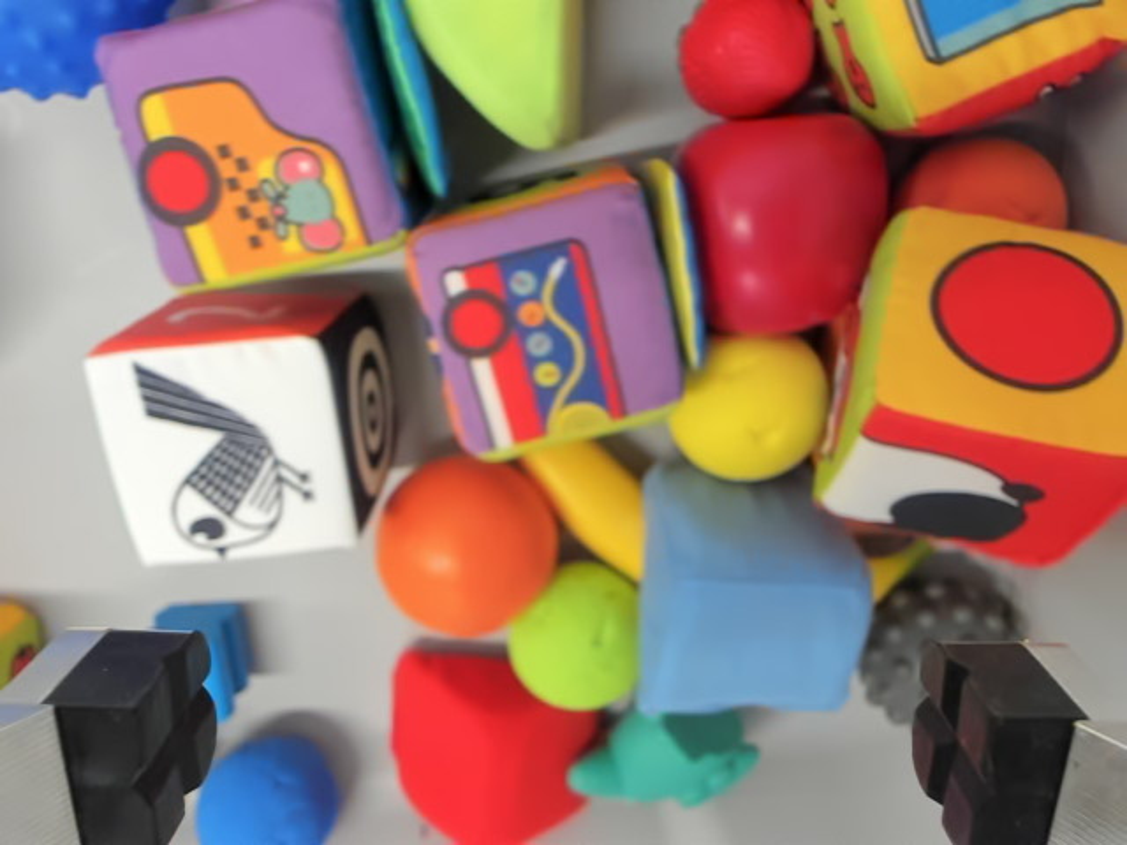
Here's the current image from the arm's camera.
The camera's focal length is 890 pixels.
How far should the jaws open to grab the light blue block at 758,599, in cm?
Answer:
8.1 centimetres
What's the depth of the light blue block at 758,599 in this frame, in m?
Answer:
0.309 metres
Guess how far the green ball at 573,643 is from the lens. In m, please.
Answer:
0.354 metres
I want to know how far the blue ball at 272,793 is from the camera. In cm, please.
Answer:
38.6 centimetres
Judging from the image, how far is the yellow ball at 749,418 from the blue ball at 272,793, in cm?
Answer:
26.0 centimetres
